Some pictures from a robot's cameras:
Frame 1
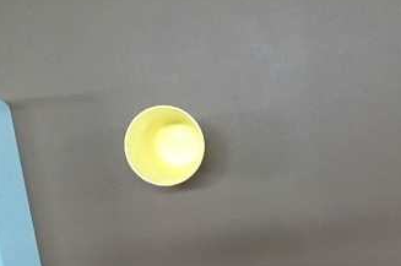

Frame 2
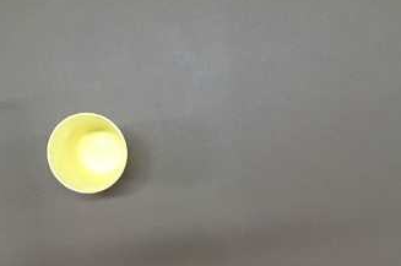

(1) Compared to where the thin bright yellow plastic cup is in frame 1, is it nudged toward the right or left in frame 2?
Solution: left
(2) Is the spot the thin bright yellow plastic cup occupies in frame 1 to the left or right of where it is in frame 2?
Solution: right
